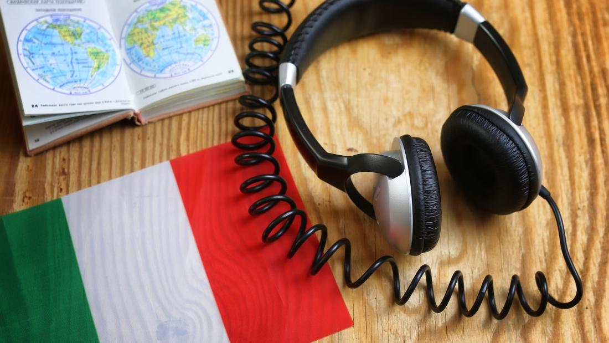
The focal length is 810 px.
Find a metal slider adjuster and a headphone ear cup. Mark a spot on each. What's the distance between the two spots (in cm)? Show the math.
Metal slider adjuster: at (468, 23), depth ~ 64.0 cm
Headphone ear cup: at (423, 195), depth ~ 53.3 cm
Gap across the image ~ 14.2 cm
Depth gap = 64.0 - 53.3 = 10.7 cm
Distance = sqrt(gap across the image**2 + depth gap**2) = sqrt(14.2**2 + 10.7**2) = 17.8 cm
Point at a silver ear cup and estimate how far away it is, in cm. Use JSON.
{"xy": [395, 203], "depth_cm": 53.7}
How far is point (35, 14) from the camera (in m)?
0.648
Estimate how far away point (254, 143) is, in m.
0.637
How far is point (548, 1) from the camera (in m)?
0.703
